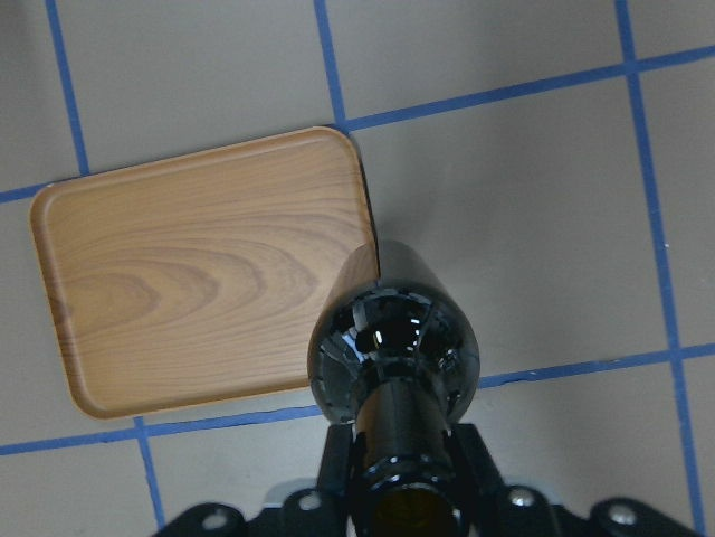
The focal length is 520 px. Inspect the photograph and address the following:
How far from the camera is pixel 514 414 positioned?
0.453 metres

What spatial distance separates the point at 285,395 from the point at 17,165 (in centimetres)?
32.9

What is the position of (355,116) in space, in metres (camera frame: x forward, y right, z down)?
(0.445, -0.006, -0.130)

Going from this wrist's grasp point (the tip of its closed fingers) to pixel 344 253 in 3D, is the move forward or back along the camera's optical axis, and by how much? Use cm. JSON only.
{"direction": "forward", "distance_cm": 29.2}

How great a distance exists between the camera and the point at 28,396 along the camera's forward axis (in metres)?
0.499

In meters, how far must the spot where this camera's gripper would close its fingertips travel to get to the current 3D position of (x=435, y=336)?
0.053

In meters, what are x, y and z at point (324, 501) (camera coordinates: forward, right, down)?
(0.114, -0.008, 0.052)

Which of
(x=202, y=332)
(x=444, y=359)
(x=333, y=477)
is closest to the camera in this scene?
(x=333, y=477)

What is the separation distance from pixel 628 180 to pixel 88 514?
23.04 inches

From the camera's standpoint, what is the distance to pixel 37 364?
1.624 ft

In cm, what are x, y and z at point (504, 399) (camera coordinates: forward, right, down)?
(45.3, 12.4, 11.6)

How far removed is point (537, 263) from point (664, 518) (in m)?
0.351

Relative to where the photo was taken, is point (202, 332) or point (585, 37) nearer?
point (585, 37)

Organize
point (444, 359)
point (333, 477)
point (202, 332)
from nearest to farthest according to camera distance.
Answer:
point (333, 477), point (444, 359), point (202, 332)

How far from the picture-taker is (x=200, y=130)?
0.460m

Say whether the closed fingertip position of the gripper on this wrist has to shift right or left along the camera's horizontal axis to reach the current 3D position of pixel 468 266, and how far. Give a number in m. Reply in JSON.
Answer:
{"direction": "right", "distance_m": 0.080}

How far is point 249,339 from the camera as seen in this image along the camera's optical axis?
469 millimetres

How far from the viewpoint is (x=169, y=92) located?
18.10 inches

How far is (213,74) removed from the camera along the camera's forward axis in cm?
45.4

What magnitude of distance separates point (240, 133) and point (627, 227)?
340 mm

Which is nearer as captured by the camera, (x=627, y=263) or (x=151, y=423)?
(x=627, y=263)

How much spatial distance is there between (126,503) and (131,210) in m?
0.282

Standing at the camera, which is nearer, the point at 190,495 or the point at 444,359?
the point at 444,359

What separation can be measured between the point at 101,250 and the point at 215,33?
221 millimetres

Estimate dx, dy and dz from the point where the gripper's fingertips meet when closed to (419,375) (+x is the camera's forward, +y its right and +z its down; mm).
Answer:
(18, 8, -21)

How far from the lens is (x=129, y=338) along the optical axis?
481mm

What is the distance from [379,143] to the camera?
0.445m
